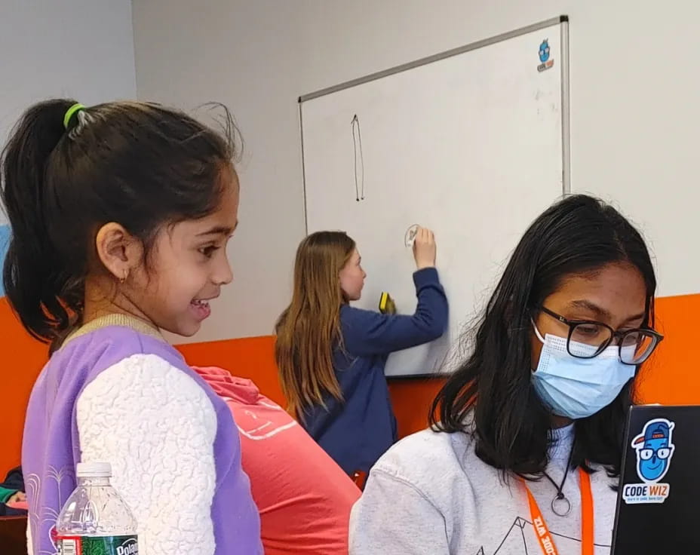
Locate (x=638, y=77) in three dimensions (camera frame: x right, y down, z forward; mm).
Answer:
(780, -541, 2375)

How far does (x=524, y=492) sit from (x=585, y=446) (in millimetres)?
144

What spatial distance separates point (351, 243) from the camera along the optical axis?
3.02 m

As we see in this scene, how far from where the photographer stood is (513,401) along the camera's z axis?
3.94 ft

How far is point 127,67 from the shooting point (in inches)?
171

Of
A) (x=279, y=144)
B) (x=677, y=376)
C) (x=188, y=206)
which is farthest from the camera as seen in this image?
(x=279, y=144)

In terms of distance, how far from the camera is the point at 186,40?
13.3 ft

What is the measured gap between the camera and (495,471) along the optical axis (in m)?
1.19

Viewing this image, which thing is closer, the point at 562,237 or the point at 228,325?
the point at 562,237

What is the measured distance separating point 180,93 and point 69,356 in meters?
3.32

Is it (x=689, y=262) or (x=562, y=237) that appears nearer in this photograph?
(x=562, y=237)

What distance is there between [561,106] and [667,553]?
1928mm

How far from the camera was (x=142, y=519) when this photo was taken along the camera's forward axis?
0.83 meters

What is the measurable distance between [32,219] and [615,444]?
0.87m

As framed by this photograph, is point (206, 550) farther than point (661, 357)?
No

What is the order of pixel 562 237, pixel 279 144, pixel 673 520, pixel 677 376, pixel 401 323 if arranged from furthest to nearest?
1. pixel 279 144
2. pixel 401 323
3. pixel 677 376
4. pixel 562 237
5. pixel 673 520

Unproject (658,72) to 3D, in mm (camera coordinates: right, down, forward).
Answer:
(819, -545, 2330)

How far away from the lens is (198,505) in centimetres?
83

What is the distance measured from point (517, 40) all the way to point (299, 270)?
3.41ft

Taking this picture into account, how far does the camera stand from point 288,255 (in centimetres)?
351

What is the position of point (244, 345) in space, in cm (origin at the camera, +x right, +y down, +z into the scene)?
(-45, 29, 373)

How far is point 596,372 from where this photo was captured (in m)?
1.26

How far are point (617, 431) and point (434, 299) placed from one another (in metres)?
1.51
